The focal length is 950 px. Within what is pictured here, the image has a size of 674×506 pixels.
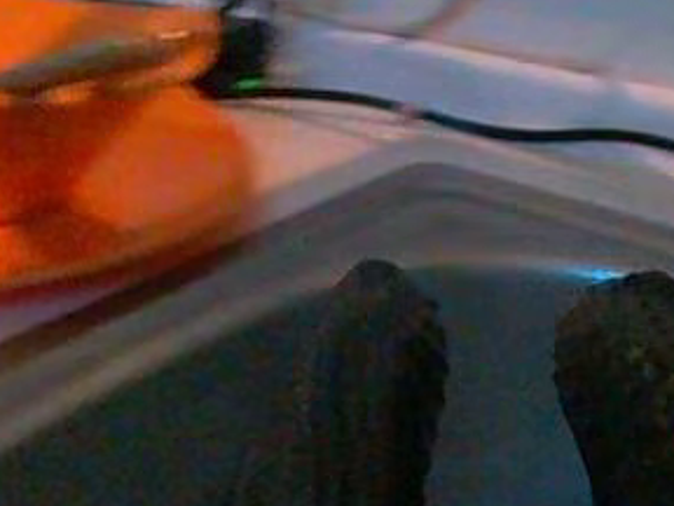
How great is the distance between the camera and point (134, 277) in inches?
12.37

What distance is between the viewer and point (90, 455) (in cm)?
26.3

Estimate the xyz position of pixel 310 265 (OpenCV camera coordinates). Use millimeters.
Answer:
(-9, 4, 330)

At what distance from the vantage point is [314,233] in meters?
0.35

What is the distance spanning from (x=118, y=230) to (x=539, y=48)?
0.21 metres

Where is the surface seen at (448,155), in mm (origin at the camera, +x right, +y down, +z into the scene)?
(51, -45, 427)

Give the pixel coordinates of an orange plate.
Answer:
(141,190)

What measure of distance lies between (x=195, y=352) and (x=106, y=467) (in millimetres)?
42

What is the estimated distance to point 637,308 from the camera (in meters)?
0.09

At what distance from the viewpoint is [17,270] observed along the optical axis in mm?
304

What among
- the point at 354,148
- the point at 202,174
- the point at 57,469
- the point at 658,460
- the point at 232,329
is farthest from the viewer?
the point at 354,148

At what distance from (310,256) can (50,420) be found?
114 millimetres

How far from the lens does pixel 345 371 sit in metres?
0.08

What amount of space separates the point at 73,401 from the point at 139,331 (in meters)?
0.04

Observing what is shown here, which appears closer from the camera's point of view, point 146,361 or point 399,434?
point 399,434

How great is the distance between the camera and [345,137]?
0.45m

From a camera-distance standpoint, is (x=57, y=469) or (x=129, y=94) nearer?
(x=57, y=469)

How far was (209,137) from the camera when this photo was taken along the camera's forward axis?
38.9cm
